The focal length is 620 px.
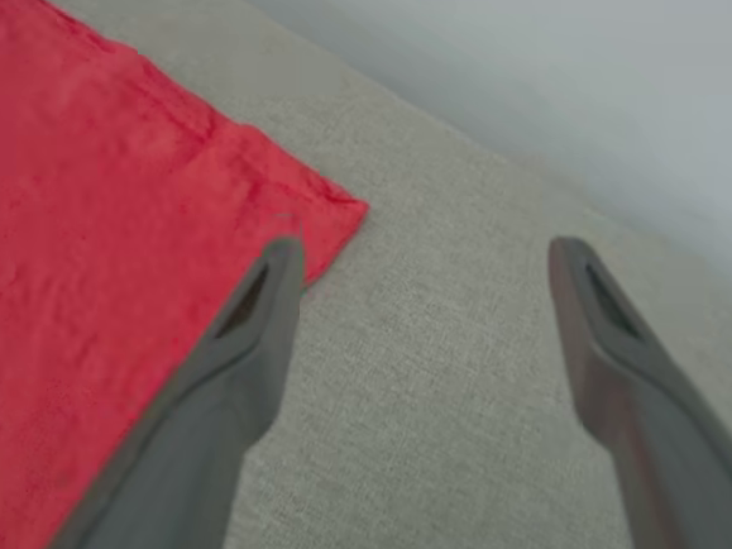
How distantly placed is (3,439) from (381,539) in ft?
0.488

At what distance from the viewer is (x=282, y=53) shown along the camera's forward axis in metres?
0.363

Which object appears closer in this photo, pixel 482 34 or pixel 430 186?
pixel 430 186

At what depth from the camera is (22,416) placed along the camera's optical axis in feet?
0.819

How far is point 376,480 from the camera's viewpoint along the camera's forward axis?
0.266m

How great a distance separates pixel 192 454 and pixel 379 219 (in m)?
0.254

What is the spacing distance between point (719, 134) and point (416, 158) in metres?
0.254

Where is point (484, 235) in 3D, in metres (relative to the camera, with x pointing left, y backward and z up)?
(-0.064, -0.332, 0.022)

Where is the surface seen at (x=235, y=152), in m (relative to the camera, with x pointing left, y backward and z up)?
(0.066, -0.317, 0.063)

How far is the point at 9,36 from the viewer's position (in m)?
0.321

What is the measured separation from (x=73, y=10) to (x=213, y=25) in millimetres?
73

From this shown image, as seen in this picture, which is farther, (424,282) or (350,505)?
(424,282)

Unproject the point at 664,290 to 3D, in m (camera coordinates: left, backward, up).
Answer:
(-0.173, -0.350, -0.009)

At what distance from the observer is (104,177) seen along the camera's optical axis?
11.68 inches

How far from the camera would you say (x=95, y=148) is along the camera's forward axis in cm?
30.2

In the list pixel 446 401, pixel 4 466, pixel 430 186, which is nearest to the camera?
pixel 4 466

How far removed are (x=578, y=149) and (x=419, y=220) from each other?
0.259 metres

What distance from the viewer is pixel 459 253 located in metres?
0.322

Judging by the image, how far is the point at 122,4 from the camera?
35.2cm

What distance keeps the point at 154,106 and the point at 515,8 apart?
0.901ft

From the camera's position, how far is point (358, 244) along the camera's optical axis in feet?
1.018

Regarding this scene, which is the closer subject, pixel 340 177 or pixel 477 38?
pixel 340 177

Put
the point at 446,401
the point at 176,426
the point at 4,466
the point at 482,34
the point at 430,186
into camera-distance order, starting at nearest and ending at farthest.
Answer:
the point at 176,426
the point at 4,466
the point at 446,401
the point at 430,186
the point at 482,34
